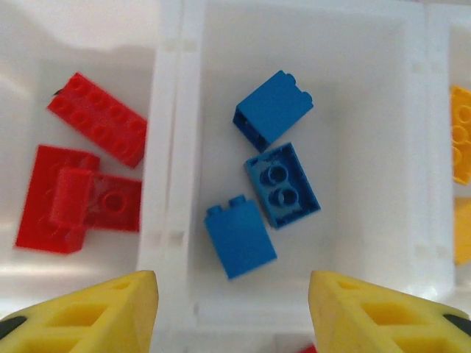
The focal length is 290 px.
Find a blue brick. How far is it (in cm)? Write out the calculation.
Pixel: (277, 104)
Opposite edges: (243, 134), (297, 86)
Apparent size = √((297 − 243)² + (134 − 86)²) = 72 px
Real size ≈ 4.7 cm
Distance = focal length × real size / apparent size = 290 × 4.7 / 72 = 18.9 cm
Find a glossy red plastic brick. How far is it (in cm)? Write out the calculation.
Pixel: (82, 104)
Opposite edges: (90, 139), (117, 101)
Apparent size = √((117 − 90)² + (139 − 101)²) = 47 px
Real size ≈ 3.0 cm
Distance = focal length × real size / apparent size = 290 × 3.0 / 47 = 18.5 cm
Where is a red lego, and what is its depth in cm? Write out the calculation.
Pixel: (92, 198)
Opposite edges: (94, 227), (101, 173)
Apparent size = √((101 − 94)² + (227 − 173)²) = 54 px
Real size ≈ 3.1 cm
Distance = focal length × real size / apparent size = 290 × 3.1 / 54 = 16.6 cm
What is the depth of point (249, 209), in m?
0.172
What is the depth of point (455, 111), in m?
0.198
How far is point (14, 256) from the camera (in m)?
0.183
